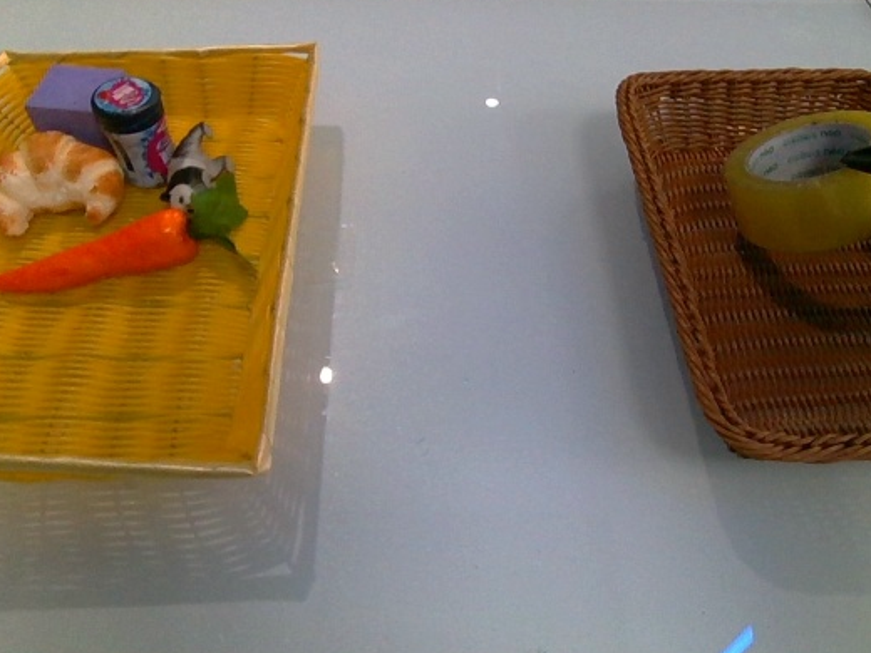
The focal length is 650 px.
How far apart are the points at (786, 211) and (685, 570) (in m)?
0.23
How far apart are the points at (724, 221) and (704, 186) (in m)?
0.04
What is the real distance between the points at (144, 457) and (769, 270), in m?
0.46
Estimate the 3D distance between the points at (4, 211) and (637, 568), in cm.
51.9
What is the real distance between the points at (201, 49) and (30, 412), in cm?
33.2
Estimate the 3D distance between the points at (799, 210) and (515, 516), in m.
0.27
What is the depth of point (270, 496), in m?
0.41
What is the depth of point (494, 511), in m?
0.41
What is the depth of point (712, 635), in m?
0.38
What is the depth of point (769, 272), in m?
0.50
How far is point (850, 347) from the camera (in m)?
0.46
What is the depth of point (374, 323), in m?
0.49
